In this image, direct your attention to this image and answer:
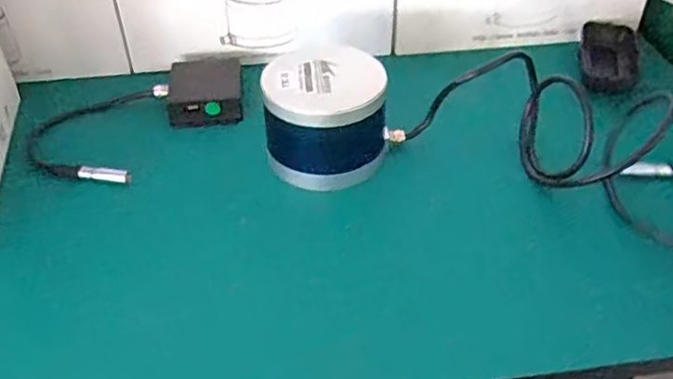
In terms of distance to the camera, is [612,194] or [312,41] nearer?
[612,194]

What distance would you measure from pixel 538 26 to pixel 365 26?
18.5 cm

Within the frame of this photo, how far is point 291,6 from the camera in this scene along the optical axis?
64.4 cm

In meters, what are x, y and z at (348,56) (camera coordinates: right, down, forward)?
(0.010, -0.110, 0.543)

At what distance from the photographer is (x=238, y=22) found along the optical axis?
2.116 feet

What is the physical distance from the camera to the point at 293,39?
2.182ft

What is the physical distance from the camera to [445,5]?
26.16 inches

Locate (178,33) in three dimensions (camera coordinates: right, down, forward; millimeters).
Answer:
(-155, -153, 646)

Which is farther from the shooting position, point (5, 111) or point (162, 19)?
point (162, 19)

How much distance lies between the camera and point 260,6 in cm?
63.9

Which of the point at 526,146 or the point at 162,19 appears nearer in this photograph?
the point at 526,146

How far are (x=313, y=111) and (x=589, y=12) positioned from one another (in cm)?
36.1

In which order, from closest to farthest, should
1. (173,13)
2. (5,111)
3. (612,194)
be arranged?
(612,194) < (5,111) < (173,13)

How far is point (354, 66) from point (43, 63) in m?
0.32

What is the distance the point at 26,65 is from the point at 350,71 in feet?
1.08

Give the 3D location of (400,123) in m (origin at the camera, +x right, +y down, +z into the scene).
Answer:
(0.070, -0.073, 0.719)

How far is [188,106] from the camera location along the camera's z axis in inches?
23.40

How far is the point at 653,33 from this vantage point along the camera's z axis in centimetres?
70.5

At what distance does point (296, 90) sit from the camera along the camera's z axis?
1.651 ft

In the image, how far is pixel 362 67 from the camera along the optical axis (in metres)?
0.53

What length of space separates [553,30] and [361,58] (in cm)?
26.9

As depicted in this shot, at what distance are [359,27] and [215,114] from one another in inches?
7.11

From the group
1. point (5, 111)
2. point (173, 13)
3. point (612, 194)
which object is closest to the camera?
point (612, 194)
